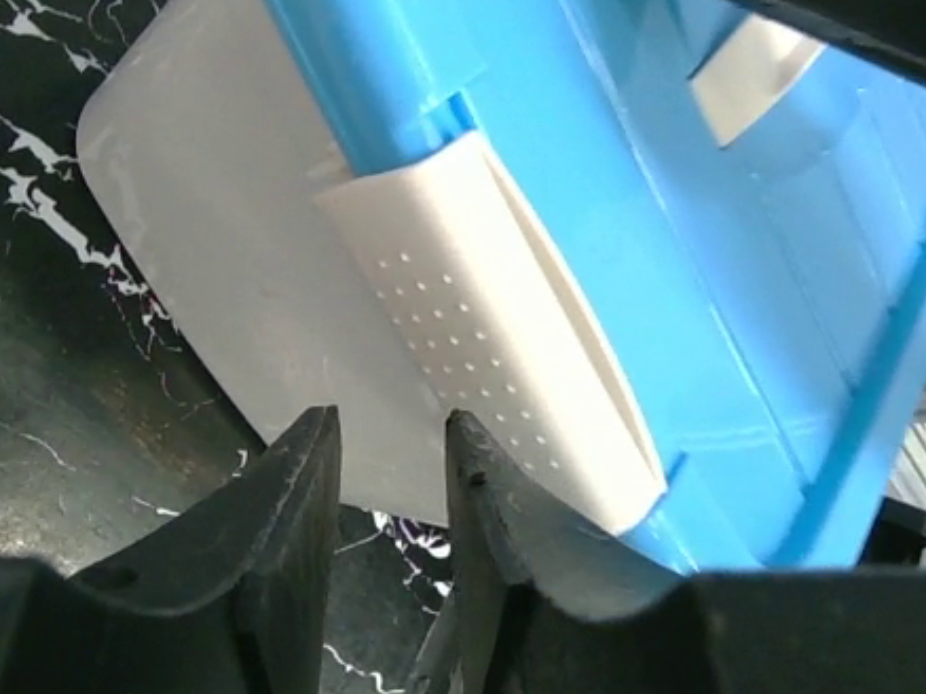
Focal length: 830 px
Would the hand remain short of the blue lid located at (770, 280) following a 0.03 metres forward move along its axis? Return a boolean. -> True
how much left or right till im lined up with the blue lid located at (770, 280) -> 3.9 inches to the right.
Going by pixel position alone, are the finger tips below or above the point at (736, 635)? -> Above.
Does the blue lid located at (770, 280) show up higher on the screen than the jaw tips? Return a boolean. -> True.
